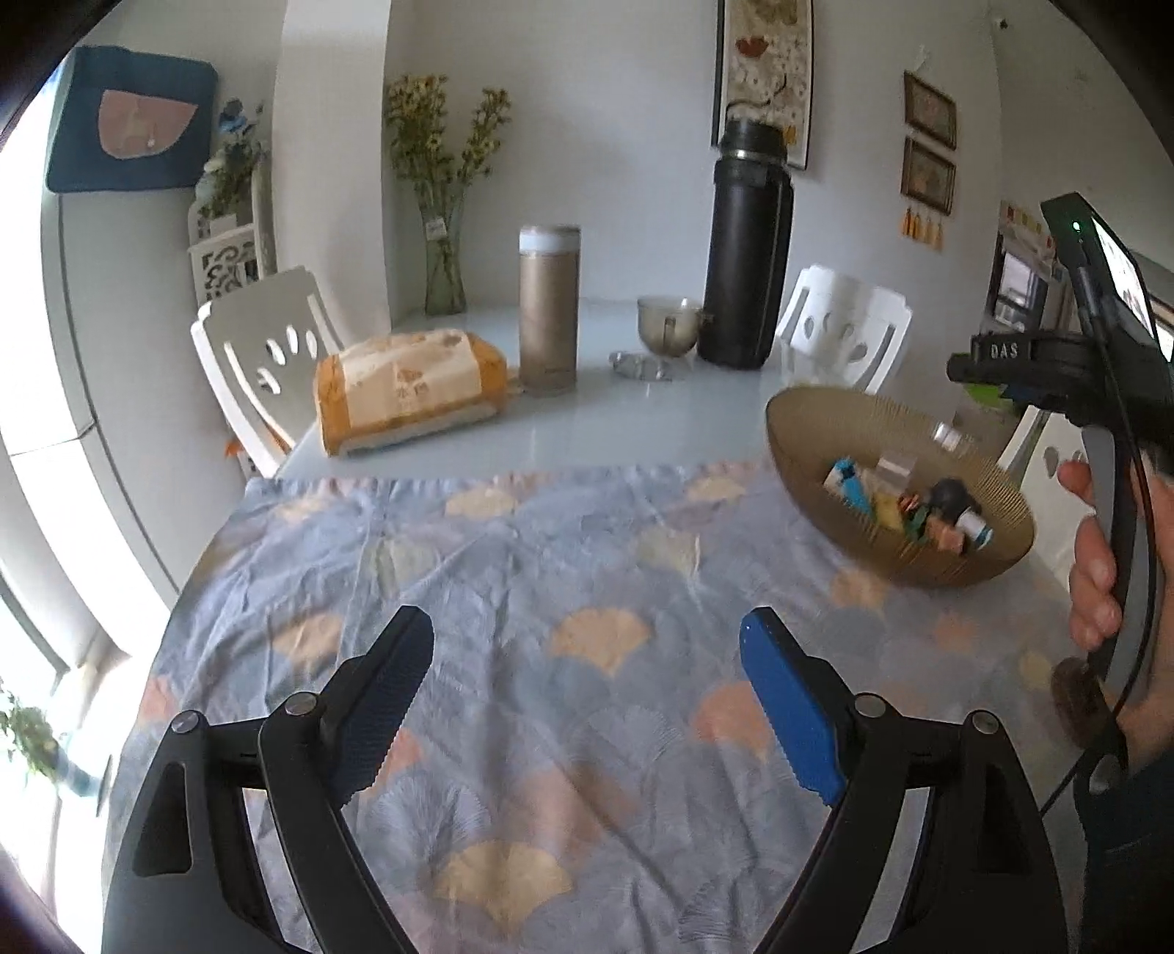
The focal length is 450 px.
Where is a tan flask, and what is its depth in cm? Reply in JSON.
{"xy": [549, 309], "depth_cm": 47.5}
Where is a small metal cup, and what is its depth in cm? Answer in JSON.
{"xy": [666, 326], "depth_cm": 62.0}
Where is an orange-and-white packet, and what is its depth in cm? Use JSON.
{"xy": [408, 388], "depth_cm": 40.2}
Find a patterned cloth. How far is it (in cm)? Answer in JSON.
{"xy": [513, 557], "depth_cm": 29.7}
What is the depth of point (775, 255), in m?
0.522
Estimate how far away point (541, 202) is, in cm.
84.0
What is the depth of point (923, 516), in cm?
29.3
